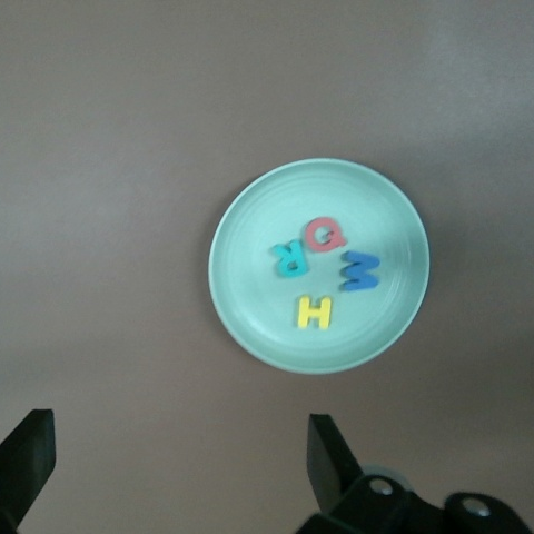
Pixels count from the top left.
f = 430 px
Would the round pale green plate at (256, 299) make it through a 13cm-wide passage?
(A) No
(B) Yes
(A) No
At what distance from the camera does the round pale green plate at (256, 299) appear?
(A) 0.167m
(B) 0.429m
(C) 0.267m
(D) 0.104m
(B) 0.429m
